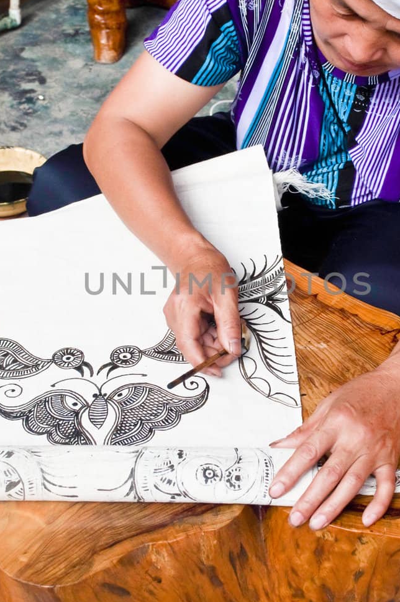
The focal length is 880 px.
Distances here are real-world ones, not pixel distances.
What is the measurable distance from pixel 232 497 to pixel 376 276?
56cm

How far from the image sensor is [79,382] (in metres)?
1.16

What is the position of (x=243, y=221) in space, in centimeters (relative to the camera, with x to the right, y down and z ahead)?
(7, -13, 137)

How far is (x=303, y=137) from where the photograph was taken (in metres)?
1.50

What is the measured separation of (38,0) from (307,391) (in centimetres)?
271

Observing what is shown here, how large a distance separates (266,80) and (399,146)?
9.9 inches

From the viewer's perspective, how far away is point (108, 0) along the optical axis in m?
2.94

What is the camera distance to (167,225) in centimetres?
128

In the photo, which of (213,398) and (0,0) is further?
(0,0)

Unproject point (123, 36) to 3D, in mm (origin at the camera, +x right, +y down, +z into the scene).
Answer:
(-270, -937, 3091)

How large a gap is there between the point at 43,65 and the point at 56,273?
199 centimetres

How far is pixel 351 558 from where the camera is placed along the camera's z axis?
3.35 feet

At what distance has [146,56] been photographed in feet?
4.78

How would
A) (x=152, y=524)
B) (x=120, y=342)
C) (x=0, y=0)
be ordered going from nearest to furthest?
1. (x=152, y=524)
2. (x=120, y=342)
3. (x=0, y=0)

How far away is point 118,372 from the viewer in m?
1.17

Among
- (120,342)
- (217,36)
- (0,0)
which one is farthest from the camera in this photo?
(0,0)

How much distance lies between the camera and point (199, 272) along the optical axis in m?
1.22

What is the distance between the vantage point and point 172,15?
1.46 m

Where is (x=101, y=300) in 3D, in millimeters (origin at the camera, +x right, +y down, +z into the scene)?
(-141, -1, 1260)

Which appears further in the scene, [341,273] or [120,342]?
[341,273]

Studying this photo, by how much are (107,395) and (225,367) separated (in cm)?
16

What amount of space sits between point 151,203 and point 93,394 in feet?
1.04
